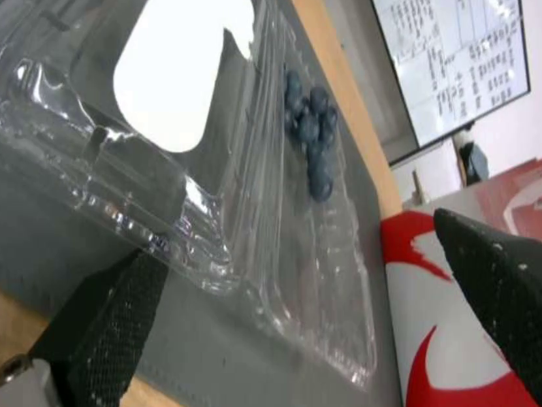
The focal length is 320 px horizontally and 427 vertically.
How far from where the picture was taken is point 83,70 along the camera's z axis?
0.112 m

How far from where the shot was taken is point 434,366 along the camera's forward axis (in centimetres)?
34.4

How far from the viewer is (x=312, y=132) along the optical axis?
257 mm

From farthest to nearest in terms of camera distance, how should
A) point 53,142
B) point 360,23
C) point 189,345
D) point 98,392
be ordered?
point 360,23 > point 189,345 > point 53,142 > point 98,392

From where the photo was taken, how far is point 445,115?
8.909 ft

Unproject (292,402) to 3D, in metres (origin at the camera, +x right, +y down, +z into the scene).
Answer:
(0.011, 0.081, 0.170)

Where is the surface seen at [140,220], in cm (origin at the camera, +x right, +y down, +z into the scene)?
(-4.9, 0.5, 11.7)

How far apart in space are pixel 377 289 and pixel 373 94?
2956 mm

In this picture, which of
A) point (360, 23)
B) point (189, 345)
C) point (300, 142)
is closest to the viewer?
point (189, 345)

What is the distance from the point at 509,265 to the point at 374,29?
301.3cm

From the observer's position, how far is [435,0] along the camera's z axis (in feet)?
7.437

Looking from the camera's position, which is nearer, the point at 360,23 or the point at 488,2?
the point at 488,2

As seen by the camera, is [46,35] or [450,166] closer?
[46,35]

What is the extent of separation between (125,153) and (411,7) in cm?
268.3

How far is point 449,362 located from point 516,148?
316.9 centimetres

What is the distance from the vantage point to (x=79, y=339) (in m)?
0.067

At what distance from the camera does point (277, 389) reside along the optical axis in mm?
161

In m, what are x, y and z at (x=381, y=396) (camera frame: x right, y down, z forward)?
(0.104, 0.137, 0.298)

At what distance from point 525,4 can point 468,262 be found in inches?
117.12

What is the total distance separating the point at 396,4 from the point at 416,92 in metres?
0.603

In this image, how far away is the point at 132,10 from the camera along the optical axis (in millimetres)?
140

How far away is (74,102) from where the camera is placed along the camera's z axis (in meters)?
0.107

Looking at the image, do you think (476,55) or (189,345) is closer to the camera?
(189,345)
